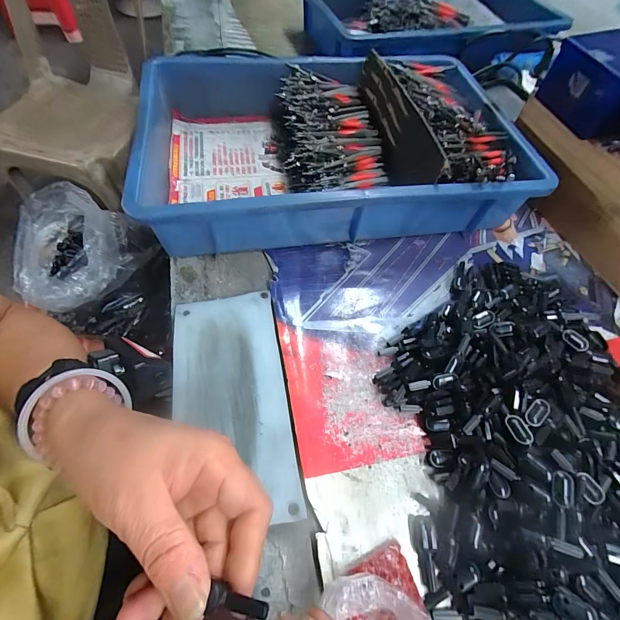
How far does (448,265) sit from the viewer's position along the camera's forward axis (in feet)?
1.258

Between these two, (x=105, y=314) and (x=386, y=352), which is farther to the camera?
(x=105, y=314)

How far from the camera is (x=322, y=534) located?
238 mm

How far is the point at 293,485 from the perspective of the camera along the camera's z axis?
0.250 metres

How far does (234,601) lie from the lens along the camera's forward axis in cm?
14.5

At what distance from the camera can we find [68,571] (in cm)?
26.2

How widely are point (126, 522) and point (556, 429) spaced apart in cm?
29.9

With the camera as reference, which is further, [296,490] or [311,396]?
[311,396]

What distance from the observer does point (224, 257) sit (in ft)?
1.196

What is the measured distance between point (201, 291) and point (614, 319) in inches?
17.44

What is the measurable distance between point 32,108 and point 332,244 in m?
1.193

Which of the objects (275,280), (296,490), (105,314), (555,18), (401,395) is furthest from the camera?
(555,18)

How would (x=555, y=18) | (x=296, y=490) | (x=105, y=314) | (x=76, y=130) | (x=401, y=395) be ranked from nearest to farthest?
1. (x=296, y=490)
2. (x=401, y=395)
3. (x=105, y=314)
4. (x=555, y=18)
5. (x=76, y=130)

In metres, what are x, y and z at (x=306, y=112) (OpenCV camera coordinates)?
(-0.004, -0.251, 0.420)

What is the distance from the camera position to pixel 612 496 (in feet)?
0.792

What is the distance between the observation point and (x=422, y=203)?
34.2 centimetres

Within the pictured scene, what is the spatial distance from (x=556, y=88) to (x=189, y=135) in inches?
18.04

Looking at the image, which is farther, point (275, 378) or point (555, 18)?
point (555, 18)

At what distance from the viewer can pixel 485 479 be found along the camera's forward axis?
0.794 ft

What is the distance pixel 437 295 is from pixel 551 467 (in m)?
0.179

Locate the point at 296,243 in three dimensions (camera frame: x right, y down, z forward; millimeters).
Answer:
(-15, -74, 372)

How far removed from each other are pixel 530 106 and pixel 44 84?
1.312 metres

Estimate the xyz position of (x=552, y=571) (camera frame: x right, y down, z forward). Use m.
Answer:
(0.160, 0.172, 0.217)
